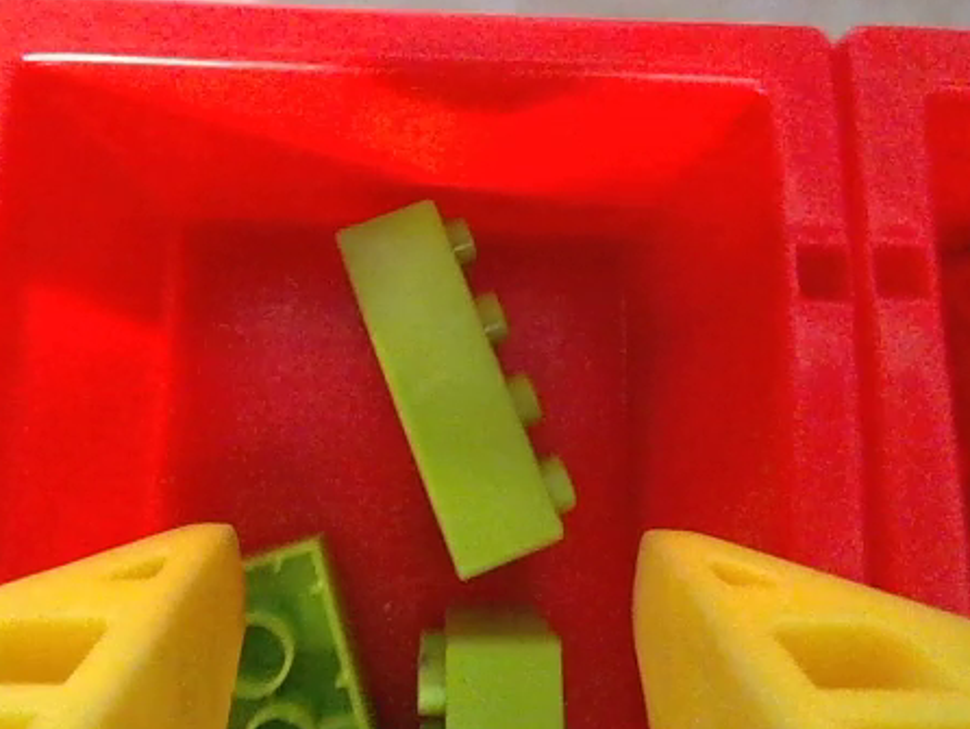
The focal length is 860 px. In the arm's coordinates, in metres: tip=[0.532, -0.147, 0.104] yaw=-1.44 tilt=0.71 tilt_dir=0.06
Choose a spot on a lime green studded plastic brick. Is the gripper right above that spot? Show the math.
Lime green studded plastic brick: pixel (468, 416)
Where the gripper would land: (411, 531)
Gap right in the image: about 0.009 m
Gap up in the image: about 0.021 m
Image right, in the arm's axes = (cos(yaw), sin(yaw)) = (cos(-1.44), sin(-1.44)) = (0.130, -0.991)
Image up, in the arm's axes = (-sin(yaw), cos(yaw)) = (0.991, 0.130)
Move = gap right * image right + gap up * image up = 0.009 * (0.130, -0.991) + 0.021 * (0.991, 0.130) = (0.022, -0.006) m
Target = tip + move = (0.532, -0.147) + (0.022, -0.006) = (0.554, -0.153) m
Distance to move = sqrt(0.022^2 + (-0.006)^2) = 0.023 m
Lined up (within 0.02 m)? 0.023 >= 0.02, so no
